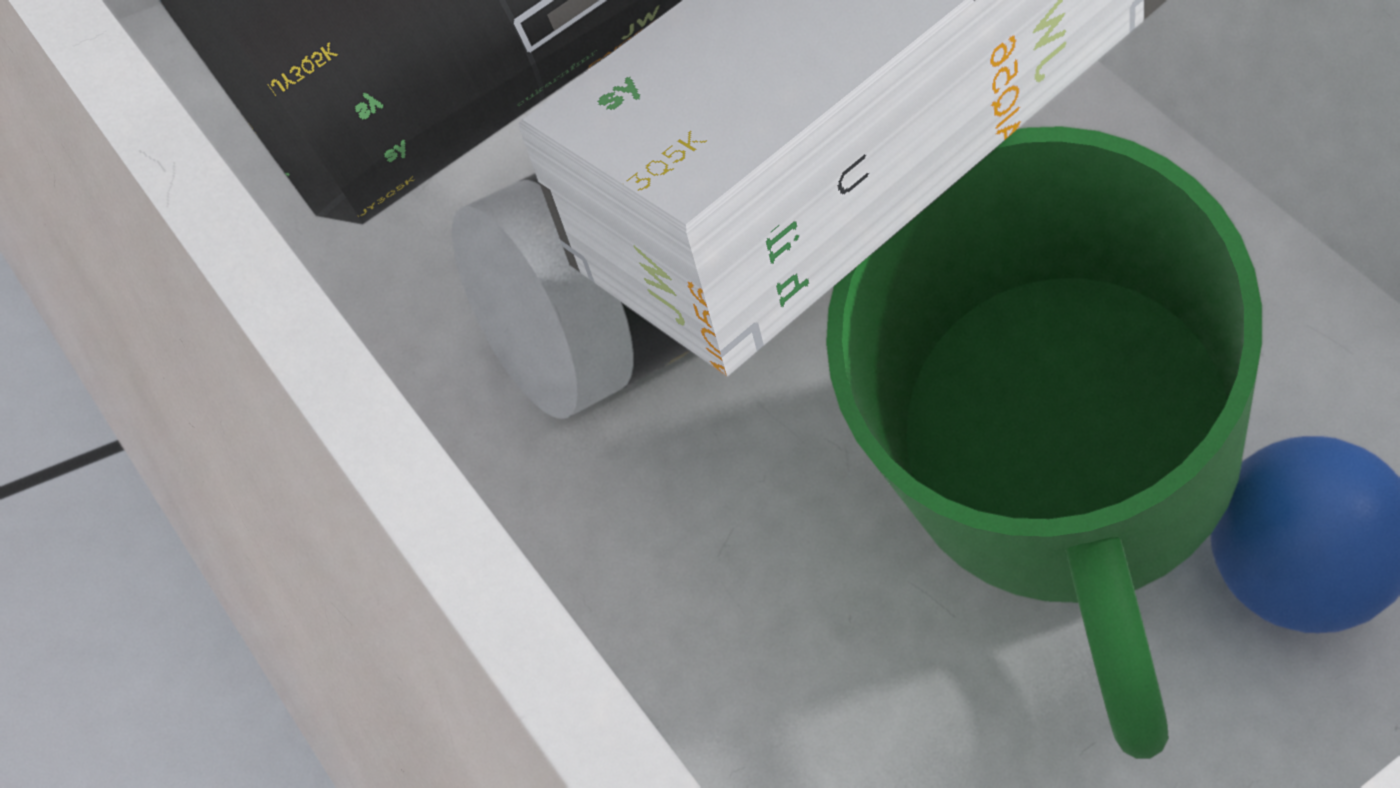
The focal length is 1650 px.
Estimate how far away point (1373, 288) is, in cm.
43.3
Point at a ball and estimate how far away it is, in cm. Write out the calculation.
Position in the image: (1312, 535)
Endpoints: (1305, 436), (1305, 632)
Span in pixels = 632 - 436 = 196 px
Actual span ~ 4.1 cm
Depth = focal length * actual span / span in pixels = 1650 * 4.1 / 196 = 34.5 cm
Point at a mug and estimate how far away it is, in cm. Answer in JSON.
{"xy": [1060, 381], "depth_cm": 36.7}
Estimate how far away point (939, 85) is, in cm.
27.9
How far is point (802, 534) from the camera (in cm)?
37.8
